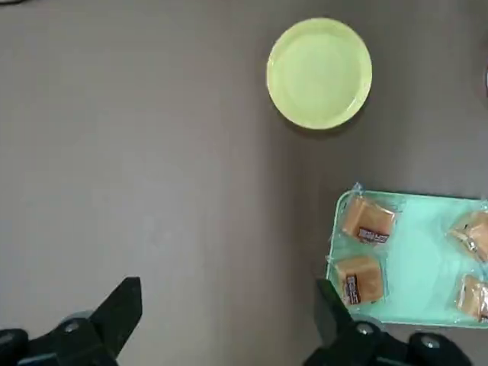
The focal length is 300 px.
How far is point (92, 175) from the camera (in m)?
0.534
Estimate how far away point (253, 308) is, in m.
0.582
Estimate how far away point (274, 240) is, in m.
0.567
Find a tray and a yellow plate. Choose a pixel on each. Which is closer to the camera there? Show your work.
Tray: at (415, 264), depth ≈ 58.5 cm
Yellow plate: at (319, 72), depth ≈ 52.4 cm
Comparison: 52.4 < 58.5
Closer: yellow plate
